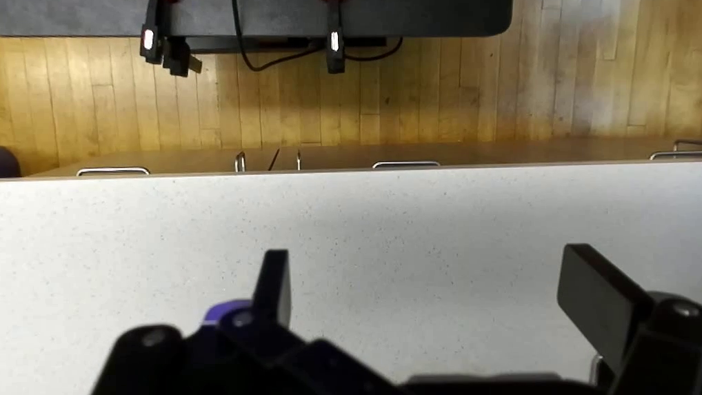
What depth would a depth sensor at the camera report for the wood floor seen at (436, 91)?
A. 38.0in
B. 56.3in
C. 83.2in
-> B. 56.3in
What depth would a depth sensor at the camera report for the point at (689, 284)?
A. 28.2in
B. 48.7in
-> A. 28.2in
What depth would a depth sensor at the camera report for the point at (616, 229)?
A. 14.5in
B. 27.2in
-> B. 27.2in
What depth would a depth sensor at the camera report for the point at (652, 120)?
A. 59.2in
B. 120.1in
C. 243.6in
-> A. 59.2in
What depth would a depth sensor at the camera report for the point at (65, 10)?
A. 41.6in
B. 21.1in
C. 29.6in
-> B. 21.1in
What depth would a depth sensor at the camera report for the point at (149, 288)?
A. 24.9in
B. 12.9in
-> A. 24.9in
